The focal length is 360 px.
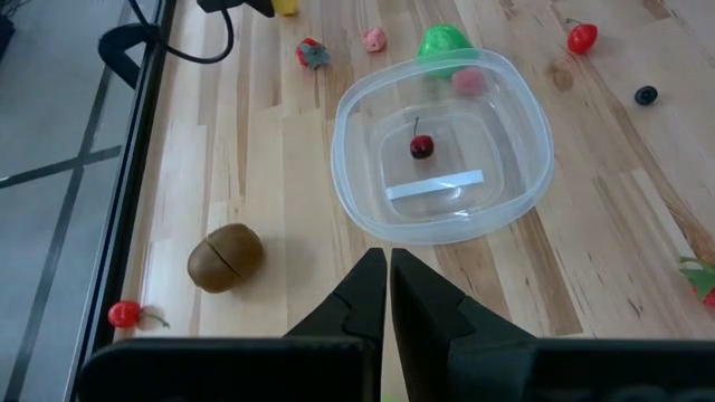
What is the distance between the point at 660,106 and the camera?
31.1 centimetres

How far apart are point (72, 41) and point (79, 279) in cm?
217.0

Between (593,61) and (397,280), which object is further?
(593,61)

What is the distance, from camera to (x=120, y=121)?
7.139 feet

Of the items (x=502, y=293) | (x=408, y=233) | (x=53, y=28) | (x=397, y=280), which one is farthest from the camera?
(x=53, y=28)

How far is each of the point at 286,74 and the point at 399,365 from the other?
1.175 feet

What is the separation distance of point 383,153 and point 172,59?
38.5cm

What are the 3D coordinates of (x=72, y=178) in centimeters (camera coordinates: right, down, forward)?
(-165.4, -15.3, 205.1)

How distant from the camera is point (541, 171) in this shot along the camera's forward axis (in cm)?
30.1

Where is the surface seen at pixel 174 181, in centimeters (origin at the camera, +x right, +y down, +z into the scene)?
(-21.7, -2.7, 42.0)

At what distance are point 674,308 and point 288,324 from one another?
286 millimetres

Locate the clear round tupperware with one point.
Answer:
(369, 218)

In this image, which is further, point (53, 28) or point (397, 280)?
point (53, 28)

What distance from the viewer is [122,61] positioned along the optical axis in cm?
54.6

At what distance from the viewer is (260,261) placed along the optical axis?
342 mm

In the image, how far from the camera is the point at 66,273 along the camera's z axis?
1741mm

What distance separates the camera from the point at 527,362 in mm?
38

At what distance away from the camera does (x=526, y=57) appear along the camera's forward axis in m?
0.370
